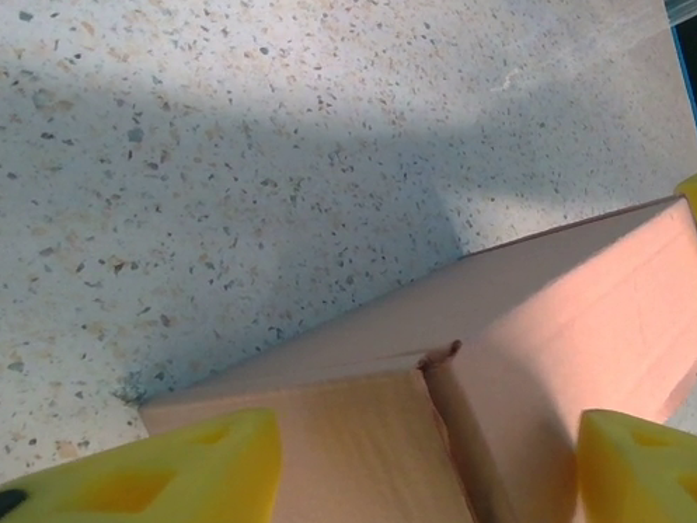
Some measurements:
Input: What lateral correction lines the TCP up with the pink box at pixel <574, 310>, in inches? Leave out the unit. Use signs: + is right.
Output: +1.2
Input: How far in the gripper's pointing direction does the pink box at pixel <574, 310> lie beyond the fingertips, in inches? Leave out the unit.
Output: 1.0
